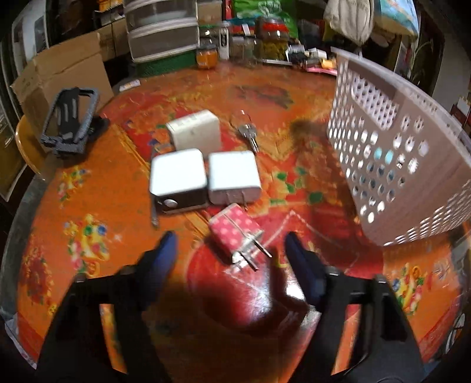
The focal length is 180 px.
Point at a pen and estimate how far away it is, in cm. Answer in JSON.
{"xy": [153, 211], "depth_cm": 15.4}
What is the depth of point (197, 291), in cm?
11.7
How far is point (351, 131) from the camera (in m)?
0.141
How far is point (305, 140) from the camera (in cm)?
22.5
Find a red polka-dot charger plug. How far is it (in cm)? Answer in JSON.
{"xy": [232, 231], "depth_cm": 11.4}
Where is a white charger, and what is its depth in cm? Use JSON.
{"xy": [234, 174], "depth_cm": 15.1}
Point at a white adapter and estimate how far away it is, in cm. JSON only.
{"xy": [194, 133], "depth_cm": 16.5}
